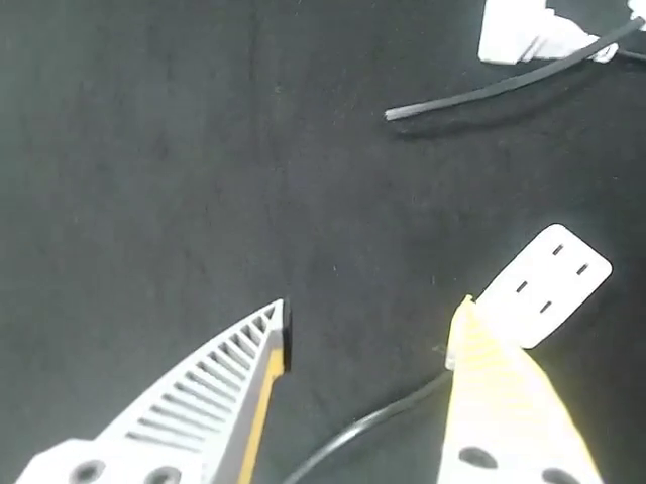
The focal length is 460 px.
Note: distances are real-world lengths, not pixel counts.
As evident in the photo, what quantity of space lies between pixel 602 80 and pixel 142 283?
0.25m

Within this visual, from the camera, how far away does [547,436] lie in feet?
0.25

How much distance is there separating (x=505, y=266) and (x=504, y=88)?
0.09m

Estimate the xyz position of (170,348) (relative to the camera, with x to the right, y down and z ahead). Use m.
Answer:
(-0.072, 0.057, 0.233)

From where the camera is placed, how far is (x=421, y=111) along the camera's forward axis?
0.762 ft

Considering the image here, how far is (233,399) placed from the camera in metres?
0.09

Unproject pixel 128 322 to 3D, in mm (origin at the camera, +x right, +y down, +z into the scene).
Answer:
(-95, 45, 240)

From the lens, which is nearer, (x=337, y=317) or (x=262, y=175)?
(x=337, y=317)

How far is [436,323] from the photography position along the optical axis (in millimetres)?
212

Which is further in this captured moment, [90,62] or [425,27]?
[90,62]

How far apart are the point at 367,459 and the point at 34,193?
231 mm

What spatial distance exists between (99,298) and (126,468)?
0.640 feet

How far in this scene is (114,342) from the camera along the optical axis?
0.785 ft

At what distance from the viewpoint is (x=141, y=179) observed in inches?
10.01

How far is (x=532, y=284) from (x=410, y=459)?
0.308ft

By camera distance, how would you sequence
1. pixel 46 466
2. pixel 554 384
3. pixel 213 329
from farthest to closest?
pixel 213 329 > pixel 554 384 > pixel 46 466

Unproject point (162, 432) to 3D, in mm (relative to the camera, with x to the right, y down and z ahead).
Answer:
(-26, 34, 80)

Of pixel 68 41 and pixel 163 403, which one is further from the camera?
pixel 68 41

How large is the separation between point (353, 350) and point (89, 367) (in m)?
0.14

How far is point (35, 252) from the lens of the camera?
25.8 cm

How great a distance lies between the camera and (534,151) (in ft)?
0.72

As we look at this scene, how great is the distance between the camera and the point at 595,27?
0.23 m

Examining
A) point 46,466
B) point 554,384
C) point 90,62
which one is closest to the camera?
point 46,466
